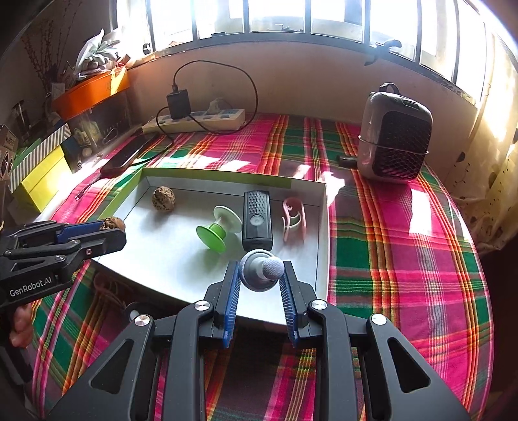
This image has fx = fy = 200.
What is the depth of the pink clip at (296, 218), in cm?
19.1
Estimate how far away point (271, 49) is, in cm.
33.4
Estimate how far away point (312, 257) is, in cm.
17.9
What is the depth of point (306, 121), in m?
0.418
